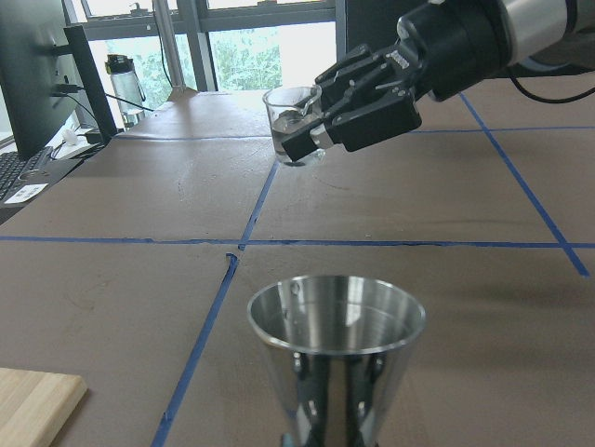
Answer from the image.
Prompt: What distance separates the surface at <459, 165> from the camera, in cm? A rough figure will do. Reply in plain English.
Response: In camera coordinates, the surface at <459, 165> has a depth of 73 cm.

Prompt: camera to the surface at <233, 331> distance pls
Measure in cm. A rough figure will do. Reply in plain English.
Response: The camera is separated from the surface at <233, 331> by 44 cm.

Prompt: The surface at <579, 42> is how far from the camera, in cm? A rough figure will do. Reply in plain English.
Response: The photo places the surface at <579, 42> at a depth of 34 cm.

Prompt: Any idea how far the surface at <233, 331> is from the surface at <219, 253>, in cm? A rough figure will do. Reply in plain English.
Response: Between the surface at <233, 331> and the surface at <219, 253>, the distance is 15 cm.

